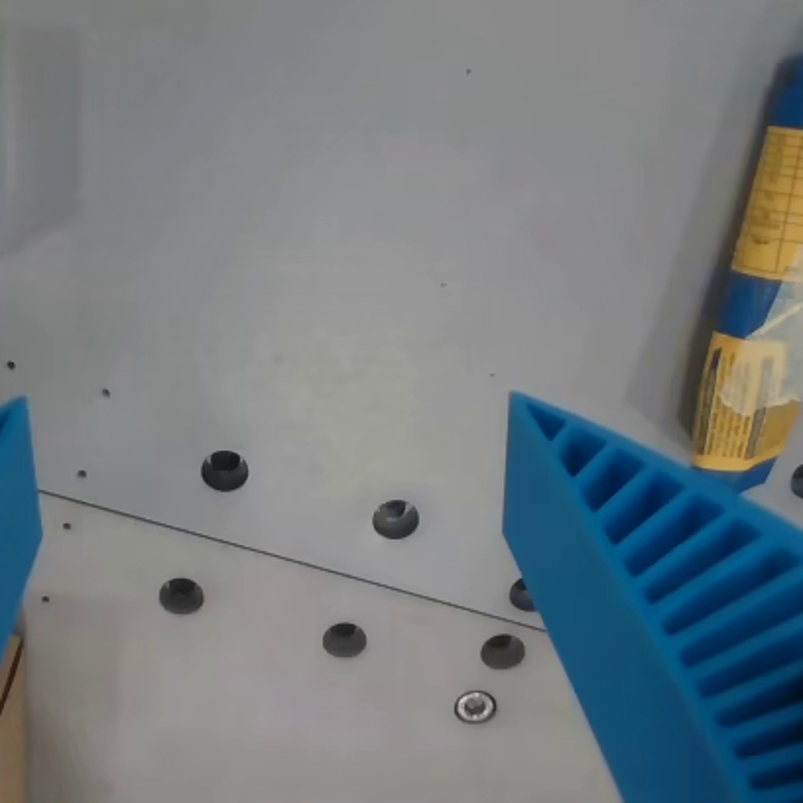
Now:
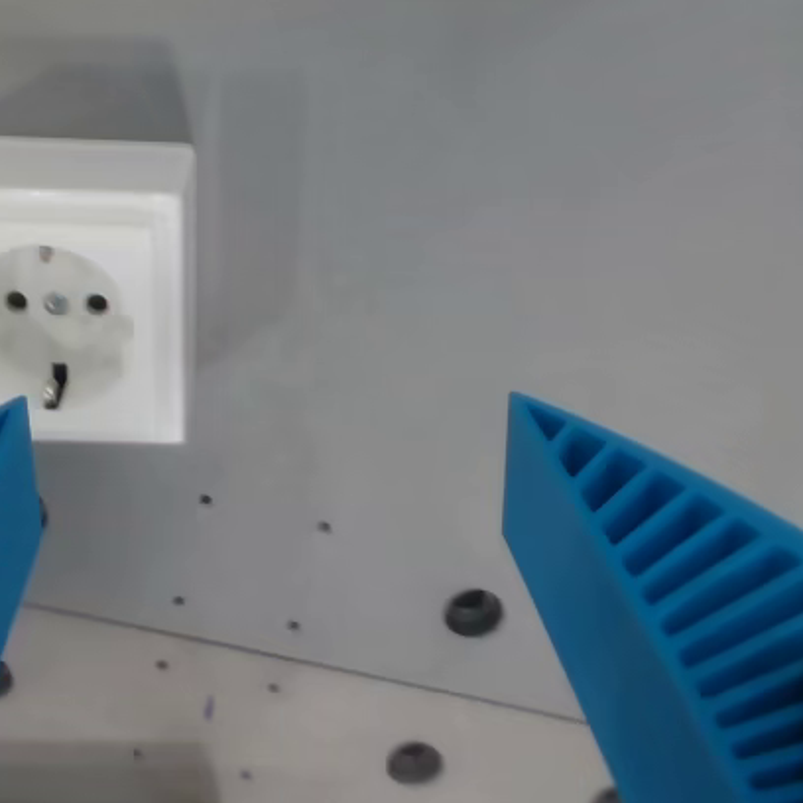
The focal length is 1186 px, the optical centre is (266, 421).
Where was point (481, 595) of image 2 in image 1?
[234, 458]
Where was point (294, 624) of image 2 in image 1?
[82, 473]
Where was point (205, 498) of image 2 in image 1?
[10, 364]
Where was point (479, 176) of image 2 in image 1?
[214, 116]
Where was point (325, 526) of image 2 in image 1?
[106, 392]
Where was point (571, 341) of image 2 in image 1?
[291, 252]
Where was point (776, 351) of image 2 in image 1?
[447, 269]
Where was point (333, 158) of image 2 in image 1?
[103, 94]
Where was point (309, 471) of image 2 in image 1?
[92, 345]
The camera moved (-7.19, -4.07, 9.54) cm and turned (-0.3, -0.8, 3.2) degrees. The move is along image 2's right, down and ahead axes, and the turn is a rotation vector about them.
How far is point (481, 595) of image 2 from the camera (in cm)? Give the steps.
In image 1: (234, 458)
Lens distortion: small
With the camera's turn undone = (234, 458) rotated by (0.3, 0.8, -3.2) degrees = (253, 453)
Shift in x = 253 - 481 = -228 px
Pixels from centre = 253 - 266 = -13 px
Depth = (focal length · move right - pixels from centre · move ahead) / shift = (1186 · (-7.19) - (-13) · 9.54) / (-228) = (-8527.34 - (-124.02)) / (-228) = -8403.32 / (-228) = 36.9 cm
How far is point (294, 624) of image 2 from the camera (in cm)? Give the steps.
In image 1: (82, 473)
Lens distortion: small
With the camera's turn undone = (82, 473) rotated by (0.3, 0.8, -3.2) degrees = (102, 476)
Shift in x = 102 - 294 = -192 px
Pixels from centre = 102 - 266 = -164 px
Depth = (focal length · move right - pixels from centre · move ahead) / shift = (1186 · (-7.19) - (-164) · 9.54) / (-192) = (-8527.34 - (-1564.56)) / (-192) = -6962.78 / (-192) = 36.3 cm
